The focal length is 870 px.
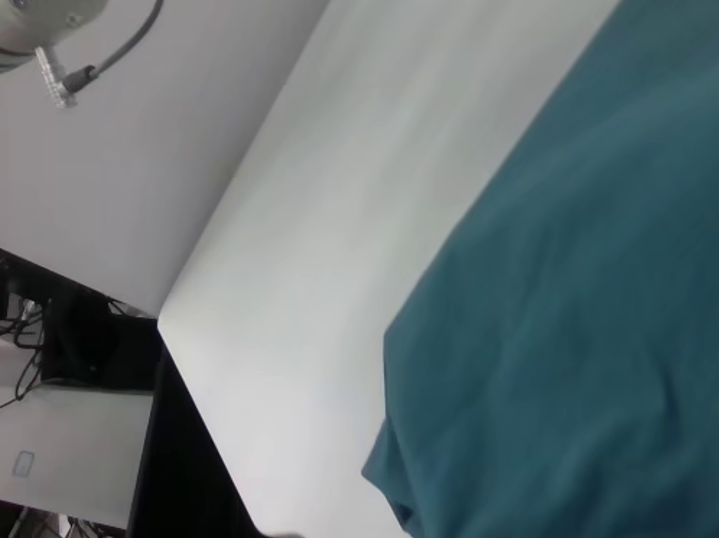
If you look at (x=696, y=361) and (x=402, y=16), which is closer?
(x=696, y=361)

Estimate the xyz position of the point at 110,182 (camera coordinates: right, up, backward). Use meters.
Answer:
(-0.234, 0.082, -0.834)

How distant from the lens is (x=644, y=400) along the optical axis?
0.25 metres

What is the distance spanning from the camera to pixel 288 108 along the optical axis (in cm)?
78.7

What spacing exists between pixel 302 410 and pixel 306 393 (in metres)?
0.01

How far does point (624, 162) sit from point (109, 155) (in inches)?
25.20

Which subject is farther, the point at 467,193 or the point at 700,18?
the point at 467,193

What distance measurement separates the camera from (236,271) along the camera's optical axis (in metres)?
0.70

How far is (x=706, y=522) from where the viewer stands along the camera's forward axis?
8.98 inches

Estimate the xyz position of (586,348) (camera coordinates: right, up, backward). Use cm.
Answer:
(7.0, -2.5, -26.9)

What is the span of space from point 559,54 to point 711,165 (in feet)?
0.63

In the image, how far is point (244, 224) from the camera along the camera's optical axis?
739mm

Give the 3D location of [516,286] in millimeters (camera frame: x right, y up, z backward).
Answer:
(55, -6, -304)

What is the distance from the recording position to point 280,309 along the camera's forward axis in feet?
1.91

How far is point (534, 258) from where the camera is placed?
0.30 meters

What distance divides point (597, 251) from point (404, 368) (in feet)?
0.32

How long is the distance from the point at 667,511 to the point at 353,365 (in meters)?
0.24

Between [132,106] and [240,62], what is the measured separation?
0.376 feet

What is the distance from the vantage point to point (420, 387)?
33.1 centimetres

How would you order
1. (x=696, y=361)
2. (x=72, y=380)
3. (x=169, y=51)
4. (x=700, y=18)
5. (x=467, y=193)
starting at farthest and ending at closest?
(x=72, y=380)
(x=169, y=51)
(x=467, y=193)
(x=700, y=18)
(x=696, y=361)

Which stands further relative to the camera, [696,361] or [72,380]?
[72,380]

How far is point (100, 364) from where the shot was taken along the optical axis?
1.90 m

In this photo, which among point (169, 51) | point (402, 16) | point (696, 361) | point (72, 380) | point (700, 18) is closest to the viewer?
point (696, 361)
